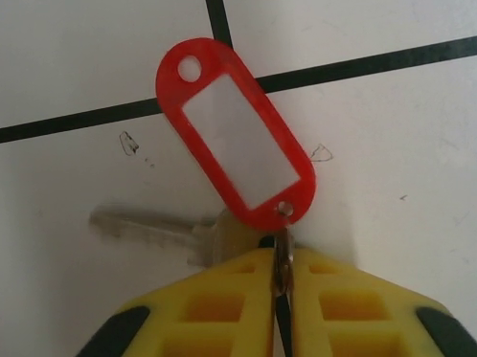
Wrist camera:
- For the red plastic tag, is its width over 5.7 centimeters?
- no
- how long is the thing, the red plastic tag
Measure in centimetres. Reply in plain English.
- I'd guess 5.1 centimeters.
- Estimate depth: the key. Measure in centimetres. Reply in plain English.
- Close to 9.8 centimeters.
